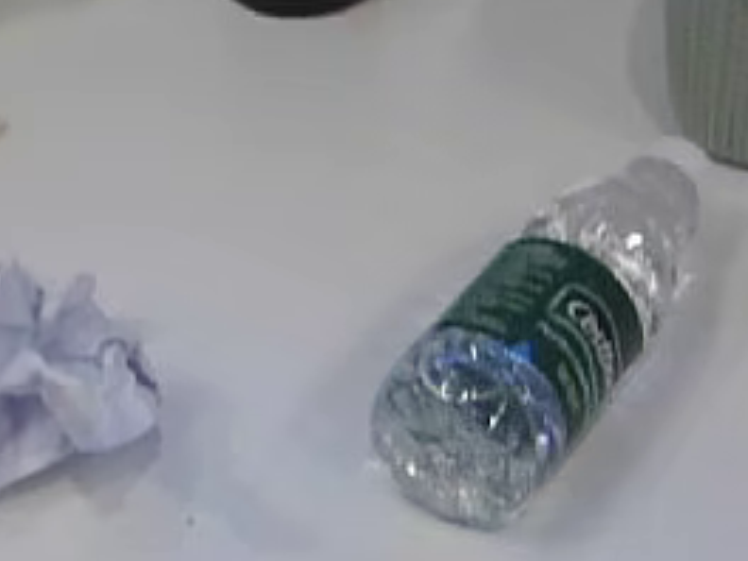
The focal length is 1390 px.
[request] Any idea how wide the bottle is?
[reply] Roughly 5.5cm.
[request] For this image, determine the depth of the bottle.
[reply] Roughly 42.0cm.
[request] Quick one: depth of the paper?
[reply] Roughly 39.8cm.
